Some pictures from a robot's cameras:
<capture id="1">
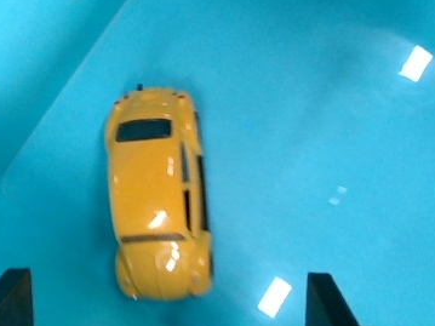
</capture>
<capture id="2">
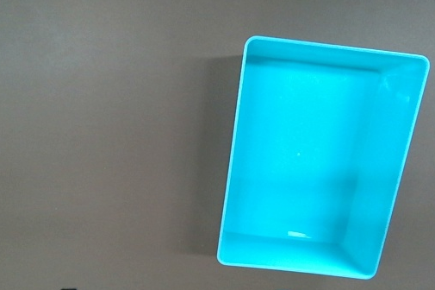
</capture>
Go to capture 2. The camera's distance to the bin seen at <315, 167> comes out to 0.56 m.
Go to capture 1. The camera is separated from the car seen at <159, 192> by 0.21 m.
